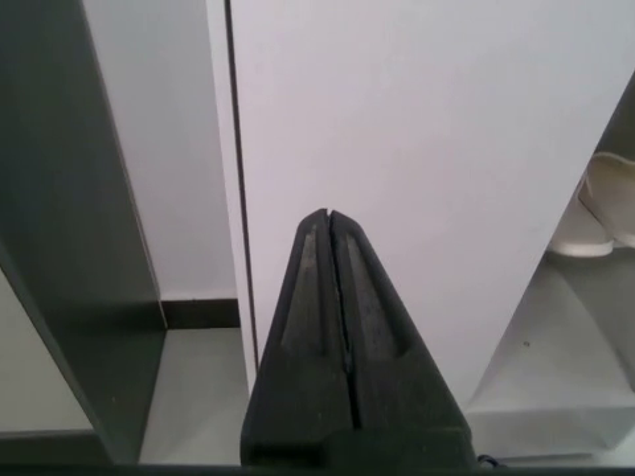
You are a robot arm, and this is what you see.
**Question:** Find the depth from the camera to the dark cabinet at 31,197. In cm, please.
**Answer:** 32.7 cm

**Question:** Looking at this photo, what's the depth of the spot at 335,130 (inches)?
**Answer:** 10.3 in

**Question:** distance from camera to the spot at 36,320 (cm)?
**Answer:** 34.1 cm

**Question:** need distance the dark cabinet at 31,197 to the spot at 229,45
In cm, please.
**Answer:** 21.9 cm

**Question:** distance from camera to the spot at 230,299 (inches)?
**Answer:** 27.9 in

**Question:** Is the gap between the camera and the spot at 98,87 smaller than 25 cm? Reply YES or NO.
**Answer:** NO

